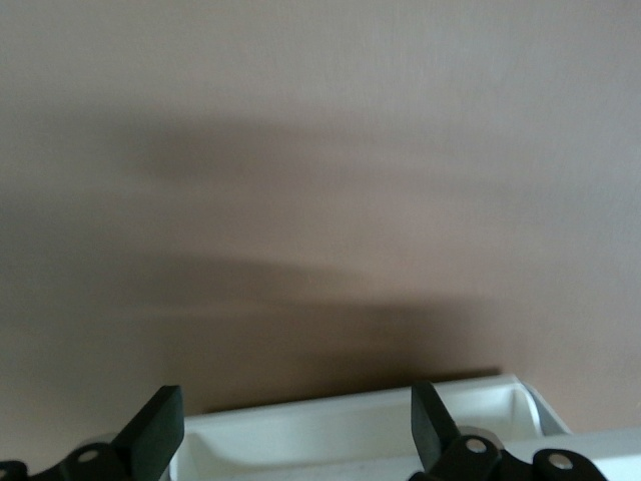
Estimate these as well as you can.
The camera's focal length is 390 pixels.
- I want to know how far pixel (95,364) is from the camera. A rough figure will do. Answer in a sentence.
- The camera is separated from pixel (95,364) by 28 cm.
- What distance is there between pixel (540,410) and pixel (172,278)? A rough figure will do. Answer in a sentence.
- A straight line from pixel (540,410) to pixel (172,278) would be 26 cm long.
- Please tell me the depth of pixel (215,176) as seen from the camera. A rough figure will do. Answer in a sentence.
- From the lens, pixel (215,176) is about 23 cm away.
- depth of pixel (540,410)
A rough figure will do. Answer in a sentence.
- The distance between the lens and pixel (540,410) is 26 cm.
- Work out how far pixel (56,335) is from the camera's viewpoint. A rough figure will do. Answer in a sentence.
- From where the picture was taken, pixel (56,335) is about 27 cm away.
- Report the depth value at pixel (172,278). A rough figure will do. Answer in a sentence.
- Pixel (172,278) lies at roughly 26 cm from the camera.
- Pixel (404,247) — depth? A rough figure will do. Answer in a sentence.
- In this image, the depth of pixel (404,247) is roughly 26 cm.
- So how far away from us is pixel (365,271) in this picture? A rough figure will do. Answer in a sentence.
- From where the picture was taken, pixel (365,271) is about 26 cm away.
